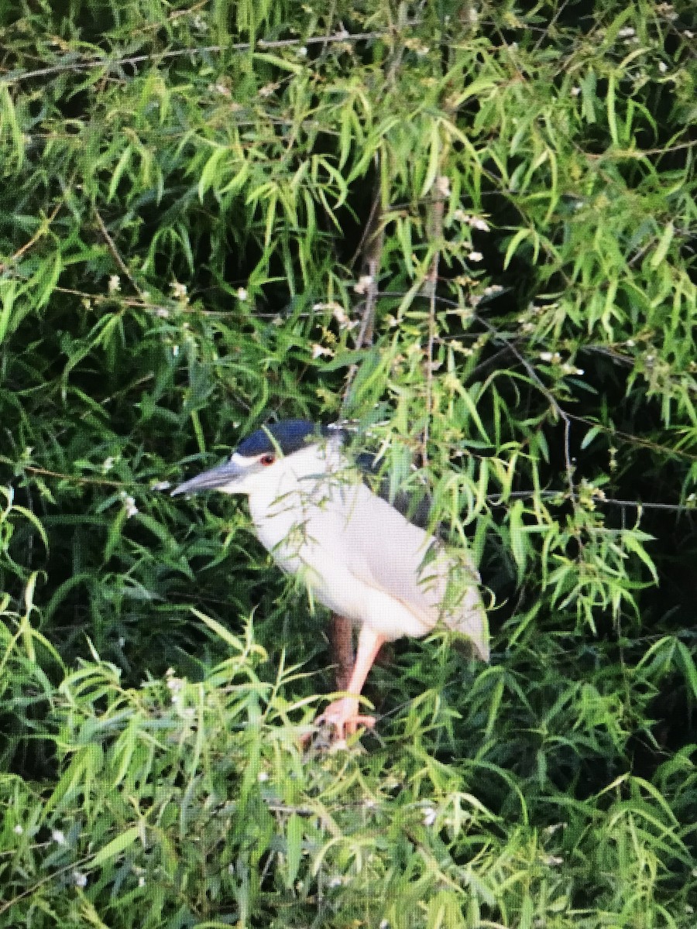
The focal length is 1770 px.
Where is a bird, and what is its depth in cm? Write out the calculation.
Pixel: (348, 547)
Endpoints: (250, 436), (482, 659)
Size in the image = √((482 − 250)² + (659 − 436)²) = 322 px
Real size ≈ 35.0 cm
Depth = focal length × real size ÷ size in the image = 1770 × 35.0 ÷ 322 = 192.4 cm
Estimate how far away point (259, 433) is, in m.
1.949
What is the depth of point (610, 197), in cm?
195.3
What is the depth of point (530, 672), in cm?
206.8
